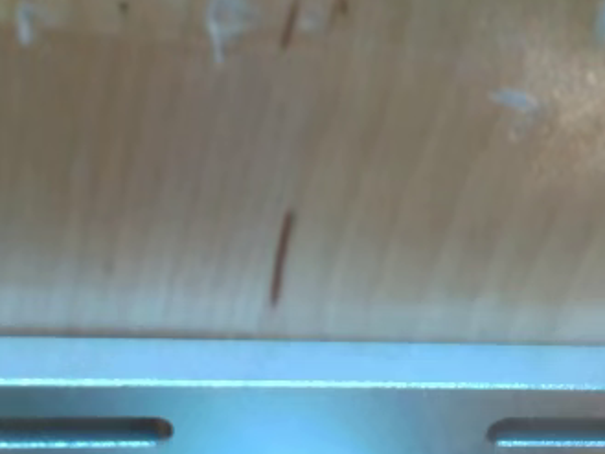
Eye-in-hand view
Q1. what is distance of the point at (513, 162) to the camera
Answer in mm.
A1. Close to 134 mm.

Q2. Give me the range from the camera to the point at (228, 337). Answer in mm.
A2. Roughly 146 mm.

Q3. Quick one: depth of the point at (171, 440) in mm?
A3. About 147 mm.

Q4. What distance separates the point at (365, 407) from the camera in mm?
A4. The depth is 149 mm.

